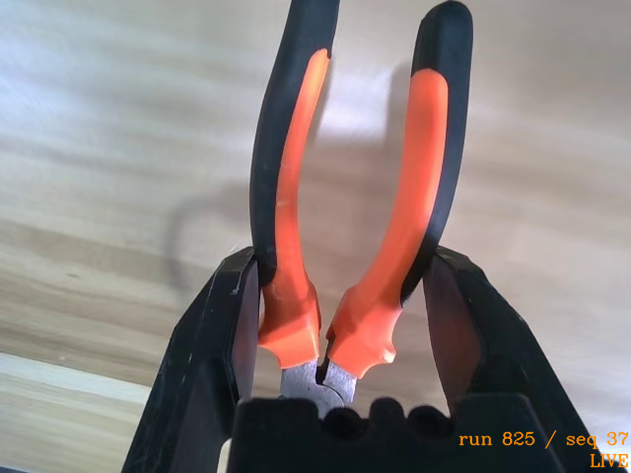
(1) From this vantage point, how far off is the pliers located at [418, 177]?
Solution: 0.106m
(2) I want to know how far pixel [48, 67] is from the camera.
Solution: 0.153m
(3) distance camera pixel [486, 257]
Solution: 0.153m
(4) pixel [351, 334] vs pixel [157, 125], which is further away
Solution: Pixel [157, 125]
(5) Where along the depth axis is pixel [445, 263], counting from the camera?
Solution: 0.108m
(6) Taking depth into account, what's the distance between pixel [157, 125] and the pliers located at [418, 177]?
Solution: 0.105m
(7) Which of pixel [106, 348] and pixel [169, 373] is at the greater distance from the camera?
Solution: Pixel [106, 348]
